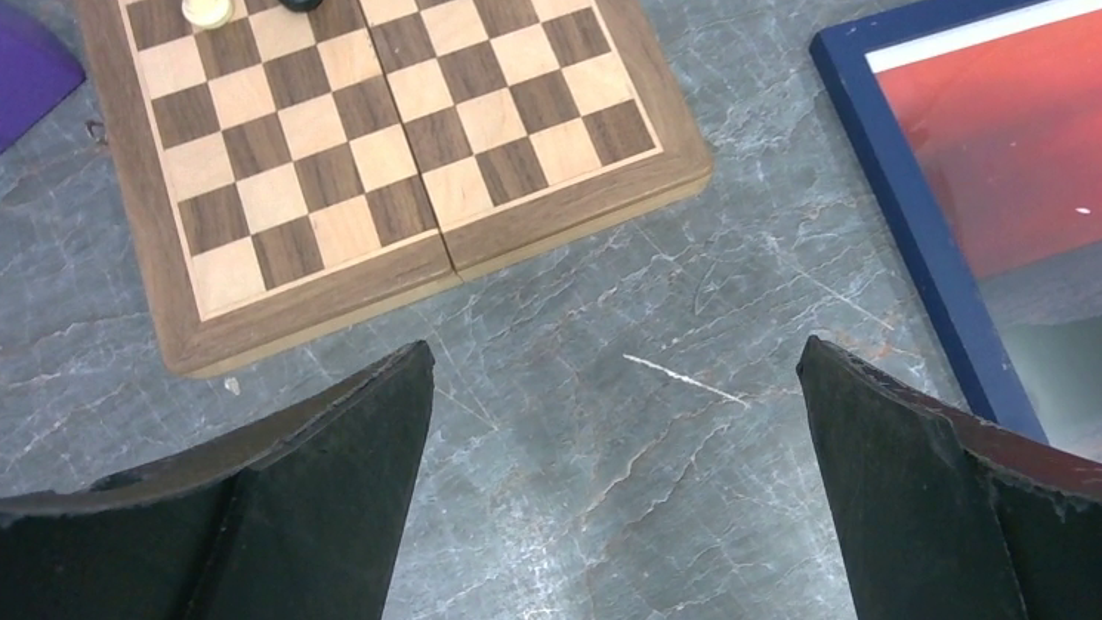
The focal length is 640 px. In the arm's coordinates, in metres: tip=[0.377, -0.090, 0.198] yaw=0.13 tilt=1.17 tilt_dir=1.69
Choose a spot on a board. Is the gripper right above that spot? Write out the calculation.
Board: at (370, 144)
Spot straight below the gripper: (618, 420)
Gap right in the picture ≈ -0.127 m
Gap up in the picture ≈ 0.138 m
Picture right, in the arm's axes = (cos(yaw), sin(yaw)) = (cos(0.13), sin(0.13)) = (0.992, 0.130)
Picture up, in the arm's axes = (-sin(yaw), cos(yaw)) = (-0.130, 0.992)
Move = gap right × picture right + gap up × picture up = -0.127 × (0.992, 0.130) + 0.138 × (-0.130, 0.992) = (-0.144, 0.120) m
Target = tip + move = (0.377, -0.090) + (-0.144, 0.120) = (0.233, 0.030) m
Length of the move = √((-0.144)² + 0.120²) = 0.187 m
Lined up (within 0.02 m)? 0.187 ≥ 0.02, so no
